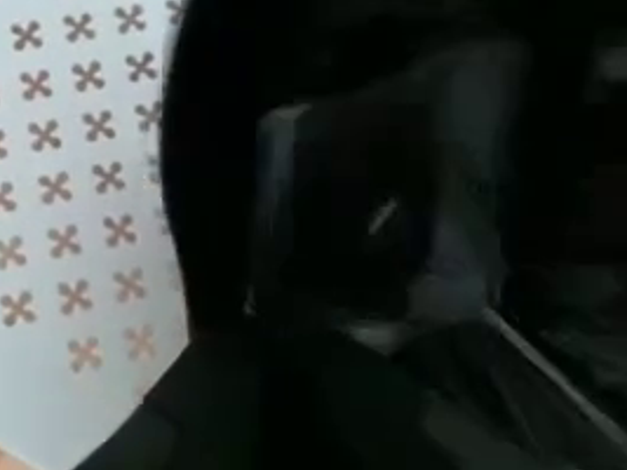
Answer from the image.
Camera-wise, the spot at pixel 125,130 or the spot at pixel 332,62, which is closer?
the spot at pixel 332,62
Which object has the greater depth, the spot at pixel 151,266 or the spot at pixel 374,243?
the spot at pixel 151,266
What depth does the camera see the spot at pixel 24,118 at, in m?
0.149 m
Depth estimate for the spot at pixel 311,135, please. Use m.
0.127 m
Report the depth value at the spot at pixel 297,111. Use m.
0.127 m
